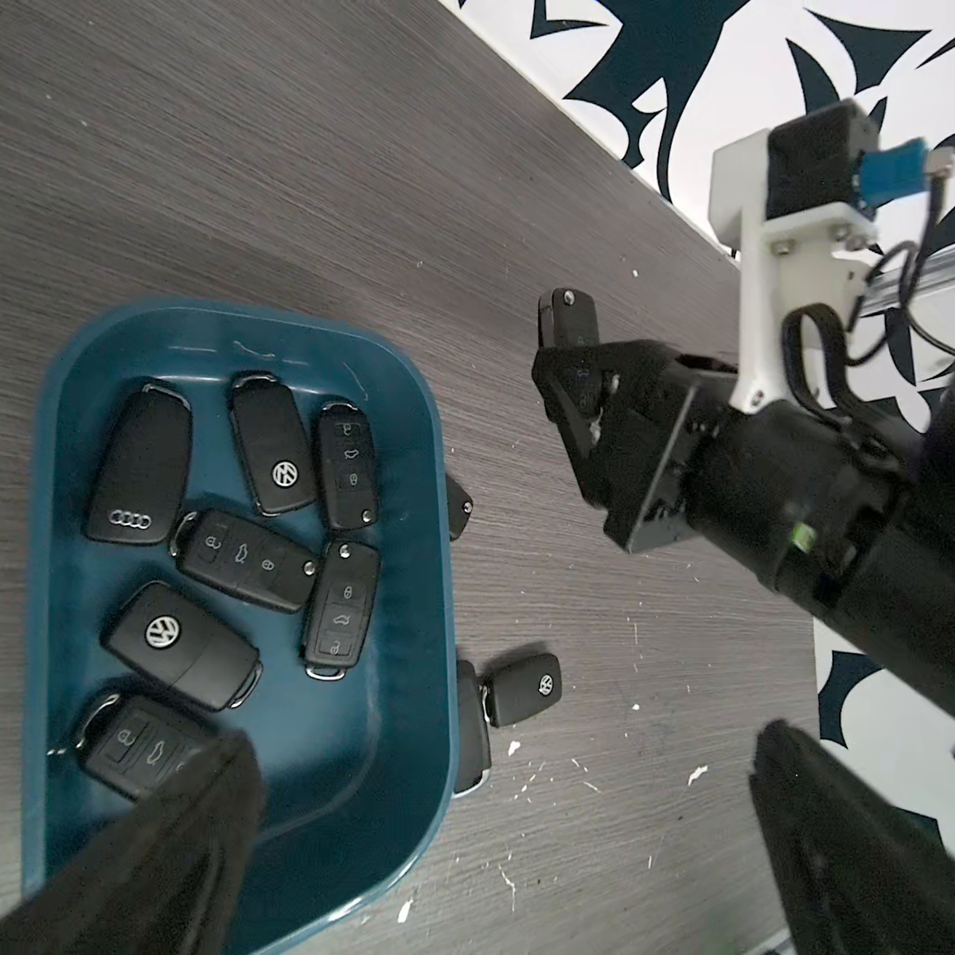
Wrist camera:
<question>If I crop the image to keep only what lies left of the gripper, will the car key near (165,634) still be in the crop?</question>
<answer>Yes</answer>
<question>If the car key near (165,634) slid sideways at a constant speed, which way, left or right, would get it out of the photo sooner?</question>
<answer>Left</answer>
